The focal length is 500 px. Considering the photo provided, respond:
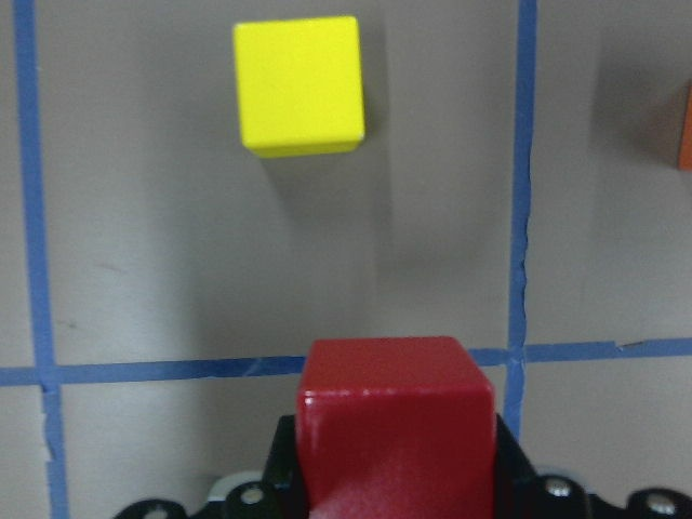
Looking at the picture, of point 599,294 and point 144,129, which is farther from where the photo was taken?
point 599,294

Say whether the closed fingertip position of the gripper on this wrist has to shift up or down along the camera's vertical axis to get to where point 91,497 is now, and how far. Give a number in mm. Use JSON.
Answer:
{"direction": "down", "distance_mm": 68}

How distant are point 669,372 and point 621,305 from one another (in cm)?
4.9

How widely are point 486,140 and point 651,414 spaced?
178mm

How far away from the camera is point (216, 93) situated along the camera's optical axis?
9.67 inches

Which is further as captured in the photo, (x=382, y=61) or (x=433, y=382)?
(x=382, y=61)

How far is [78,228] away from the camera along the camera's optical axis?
9.80 inches

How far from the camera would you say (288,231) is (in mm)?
255

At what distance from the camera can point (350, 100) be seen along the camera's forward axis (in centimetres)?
20.2

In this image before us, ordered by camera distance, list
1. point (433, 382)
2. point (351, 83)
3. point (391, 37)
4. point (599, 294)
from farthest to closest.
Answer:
point (599, 294), point (391, 37), point (351, 83), point (433, 382)

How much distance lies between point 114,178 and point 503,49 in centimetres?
20.4

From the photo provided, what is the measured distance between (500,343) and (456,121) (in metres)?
0.118

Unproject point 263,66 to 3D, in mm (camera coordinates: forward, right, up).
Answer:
(199, -34, 77)

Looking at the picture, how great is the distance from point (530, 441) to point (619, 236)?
120mm

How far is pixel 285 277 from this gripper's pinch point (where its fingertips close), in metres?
0.118

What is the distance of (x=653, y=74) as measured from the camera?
10.07 inches

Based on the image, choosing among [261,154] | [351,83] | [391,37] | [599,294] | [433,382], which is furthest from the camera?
[599,294]

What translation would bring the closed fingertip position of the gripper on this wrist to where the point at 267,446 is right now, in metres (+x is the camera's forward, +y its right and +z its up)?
(0.107, -0.056, -0.041)

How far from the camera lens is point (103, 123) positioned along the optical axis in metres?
0.244

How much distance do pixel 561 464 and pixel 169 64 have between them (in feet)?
0.964

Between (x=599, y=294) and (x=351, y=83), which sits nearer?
(x=351, y=83)

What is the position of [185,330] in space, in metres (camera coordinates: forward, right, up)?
(0.258, -0.084, -0.035)

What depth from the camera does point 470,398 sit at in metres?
0.126

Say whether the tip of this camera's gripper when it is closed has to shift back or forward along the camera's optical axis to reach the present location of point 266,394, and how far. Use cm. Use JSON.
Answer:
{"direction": "forward", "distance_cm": 10.3}

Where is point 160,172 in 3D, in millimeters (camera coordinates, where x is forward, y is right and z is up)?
(248, -93, 44)

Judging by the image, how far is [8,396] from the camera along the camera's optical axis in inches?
10.09

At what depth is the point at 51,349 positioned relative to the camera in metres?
0.255
